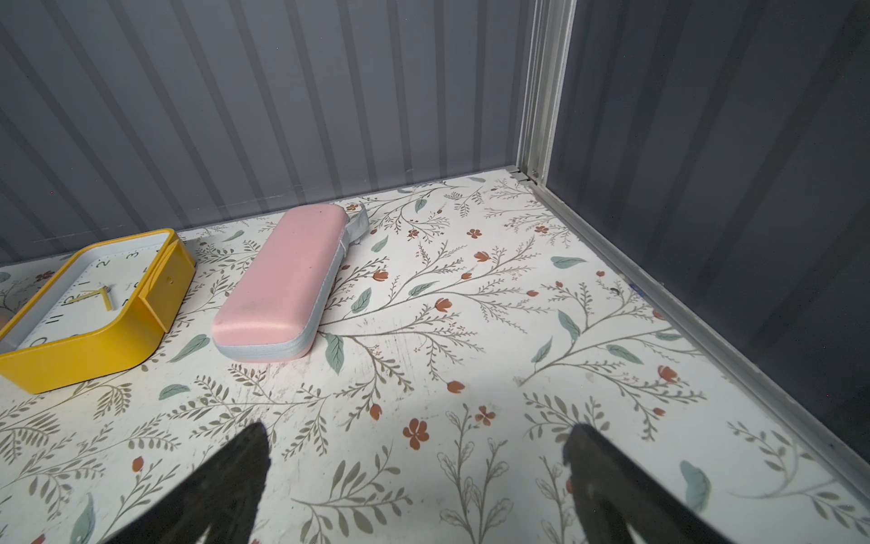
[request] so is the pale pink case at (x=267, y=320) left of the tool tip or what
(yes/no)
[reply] yes
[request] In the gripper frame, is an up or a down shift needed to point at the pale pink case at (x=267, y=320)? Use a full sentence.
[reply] In the end effector's frame, pointing straight at the pale pink case at (x=267, y=320) requires the gripper to move down.
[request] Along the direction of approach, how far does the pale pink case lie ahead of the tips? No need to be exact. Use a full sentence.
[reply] The approach-axis offset between the TCP and the pale pink case is 12 cm.
